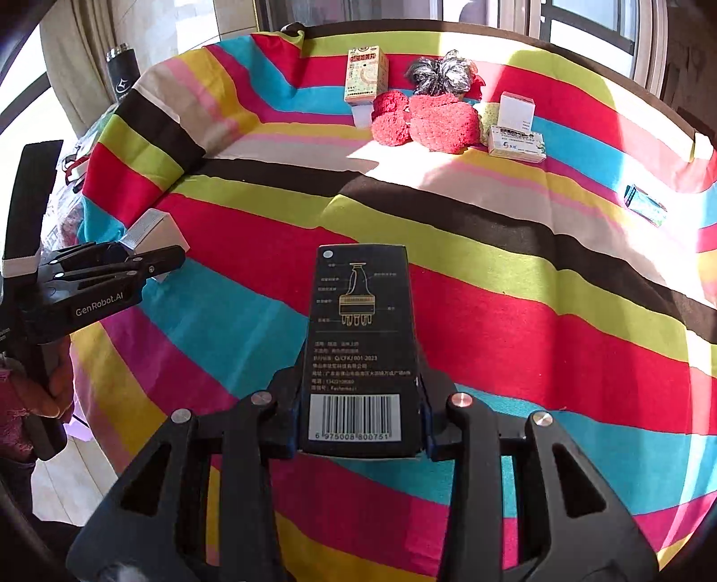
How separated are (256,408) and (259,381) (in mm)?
73

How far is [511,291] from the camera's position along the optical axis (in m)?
0.167

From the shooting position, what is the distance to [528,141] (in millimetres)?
255

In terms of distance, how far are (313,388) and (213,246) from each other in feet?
0.604

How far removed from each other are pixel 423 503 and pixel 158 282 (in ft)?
0.820

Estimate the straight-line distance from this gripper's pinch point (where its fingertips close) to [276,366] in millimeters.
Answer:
54

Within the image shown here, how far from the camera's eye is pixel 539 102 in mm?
260

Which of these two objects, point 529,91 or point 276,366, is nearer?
point 276,366

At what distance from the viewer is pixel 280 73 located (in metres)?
0.378

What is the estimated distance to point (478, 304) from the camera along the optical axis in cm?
16.3

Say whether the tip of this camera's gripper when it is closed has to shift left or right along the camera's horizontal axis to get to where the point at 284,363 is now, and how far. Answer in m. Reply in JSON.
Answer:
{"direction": "left", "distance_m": 0.046}

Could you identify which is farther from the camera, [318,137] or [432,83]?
[318,137]

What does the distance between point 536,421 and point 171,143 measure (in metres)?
0.428

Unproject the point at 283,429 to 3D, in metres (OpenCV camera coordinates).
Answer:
(-0.024, 0.044, 0.070)

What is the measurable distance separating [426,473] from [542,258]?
173mm

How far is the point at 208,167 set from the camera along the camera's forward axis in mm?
314

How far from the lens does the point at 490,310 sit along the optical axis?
0.160m

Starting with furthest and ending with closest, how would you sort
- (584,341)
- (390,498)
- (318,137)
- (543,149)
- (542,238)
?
(318,137) → (543,149) → (542,238) → (584,341) → (390,498)

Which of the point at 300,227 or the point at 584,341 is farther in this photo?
the point at 300,227

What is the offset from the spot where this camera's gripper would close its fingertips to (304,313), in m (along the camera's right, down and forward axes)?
(-0.038, -0.015, 0.038)

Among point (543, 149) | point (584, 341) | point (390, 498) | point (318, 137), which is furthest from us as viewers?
point (318, 137)

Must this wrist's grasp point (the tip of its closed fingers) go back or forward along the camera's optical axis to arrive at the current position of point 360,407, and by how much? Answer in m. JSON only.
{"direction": "back", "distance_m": 0.050}

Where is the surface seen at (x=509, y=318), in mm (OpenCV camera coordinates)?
(92, 25, 155)

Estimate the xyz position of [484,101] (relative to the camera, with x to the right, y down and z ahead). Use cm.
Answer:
(16.9, -24.7, 30.0)

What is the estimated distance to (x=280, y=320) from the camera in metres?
0.164

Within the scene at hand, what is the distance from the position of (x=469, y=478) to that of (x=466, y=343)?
0.107 m

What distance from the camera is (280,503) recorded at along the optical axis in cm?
9.6
